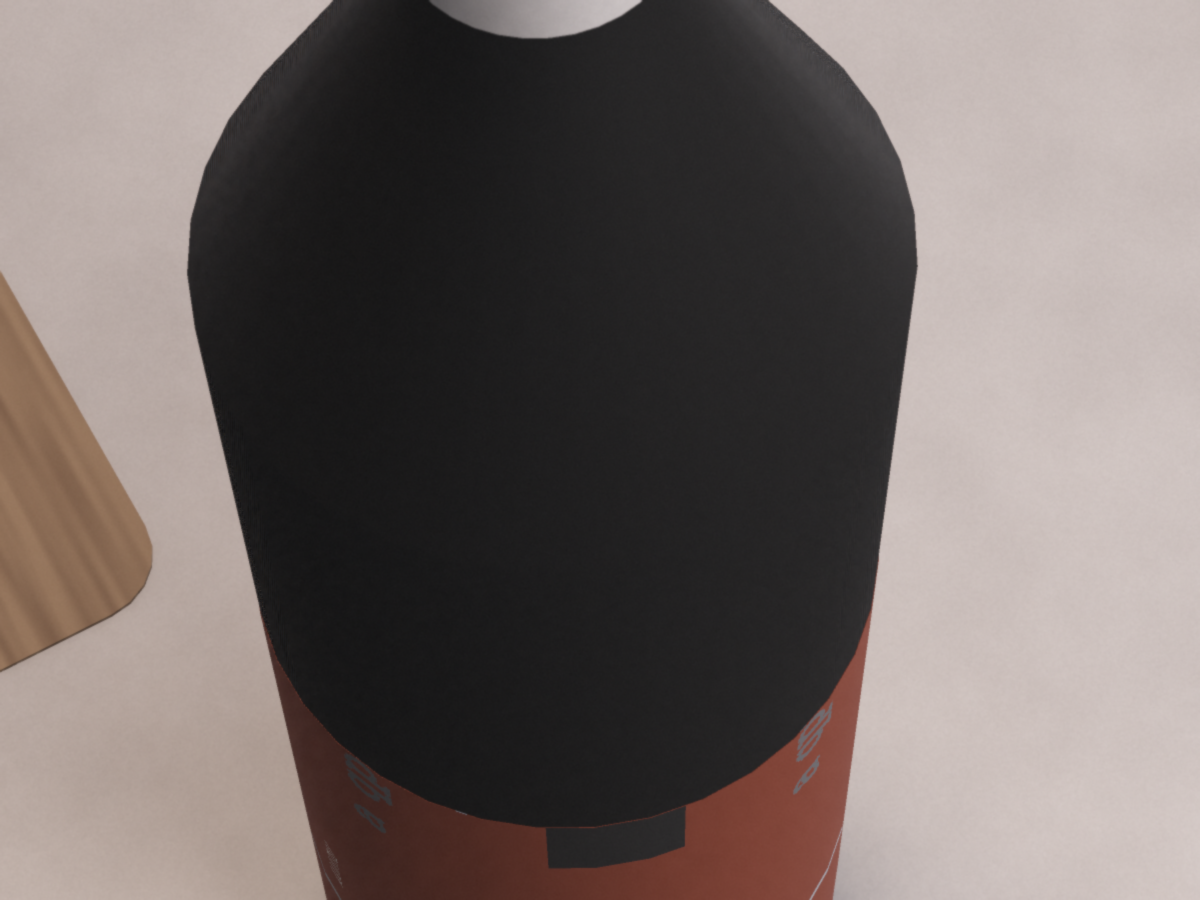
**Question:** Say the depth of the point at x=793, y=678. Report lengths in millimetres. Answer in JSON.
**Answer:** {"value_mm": 435}

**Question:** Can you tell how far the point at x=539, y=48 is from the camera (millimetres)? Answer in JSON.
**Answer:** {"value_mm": 341}

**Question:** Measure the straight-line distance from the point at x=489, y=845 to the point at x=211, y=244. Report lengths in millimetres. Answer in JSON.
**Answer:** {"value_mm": 105}

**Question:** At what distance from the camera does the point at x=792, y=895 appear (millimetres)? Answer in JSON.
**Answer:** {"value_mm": 513}

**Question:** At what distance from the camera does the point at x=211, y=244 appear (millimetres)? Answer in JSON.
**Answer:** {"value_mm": 394}

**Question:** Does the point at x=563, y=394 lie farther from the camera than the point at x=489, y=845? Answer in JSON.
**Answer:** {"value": false}

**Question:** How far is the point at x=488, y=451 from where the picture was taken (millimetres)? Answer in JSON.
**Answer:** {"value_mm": 372}

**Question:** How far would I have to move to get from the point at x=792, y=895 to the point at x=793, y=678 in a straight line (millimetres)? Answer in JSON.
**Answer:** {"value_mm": 87}

